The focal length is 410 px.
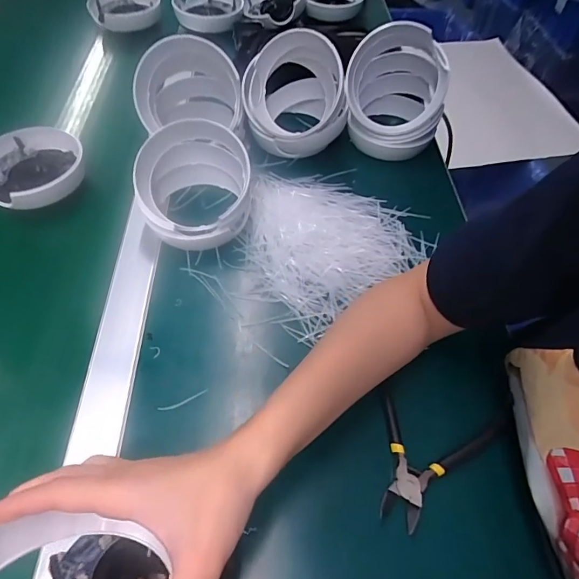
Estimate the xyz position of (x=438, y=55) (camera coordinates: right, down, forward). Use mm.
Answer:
(175, -274, 481)

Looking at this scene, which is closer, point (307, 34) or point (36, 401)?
point (307, 34)

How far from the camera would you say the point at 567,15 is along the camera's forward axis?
5.081 ft

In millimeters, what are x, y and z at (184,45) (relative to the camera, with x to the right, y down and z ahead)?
(-118, -273, 460)

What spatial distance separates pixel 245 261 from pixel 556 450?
1.017ft

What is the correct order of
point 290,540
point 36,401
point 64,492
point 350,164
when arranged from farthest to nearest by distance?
1. point 36,401
2. point 350,164
3. point 290,540
4. point 64,492

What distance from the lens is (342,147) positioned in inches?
21.71

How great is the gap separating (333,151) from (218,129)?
6.83 inches

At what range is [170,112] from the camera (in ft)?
1.882

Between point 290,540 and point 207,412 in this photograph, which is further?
point 207,412

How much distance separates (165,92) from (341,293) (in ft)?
1.218

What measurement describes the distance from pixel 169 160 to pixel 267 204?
124 millimetres

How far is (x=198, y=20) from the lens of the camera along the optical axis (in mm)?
670

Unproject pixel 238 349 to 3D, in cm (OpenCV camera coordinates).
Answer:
(-4.7, 5.5, 38.0)

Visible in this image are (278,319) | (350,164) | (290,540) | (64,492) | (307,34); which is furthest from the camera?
(350,164)

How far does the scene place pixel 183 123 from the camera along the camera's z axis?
0.438 m

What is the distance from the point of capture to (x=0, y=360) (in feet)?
3.018

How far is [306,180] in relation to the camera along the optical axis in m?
0.511

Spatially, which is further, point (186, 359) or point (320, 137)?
point (320, 137)

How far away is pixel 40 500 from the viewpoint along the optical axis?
0.212 meters

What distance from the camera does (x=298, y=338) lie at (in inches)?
15.23

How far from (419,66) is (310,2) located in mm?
309

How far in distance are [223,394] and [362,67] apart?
0.436 metres
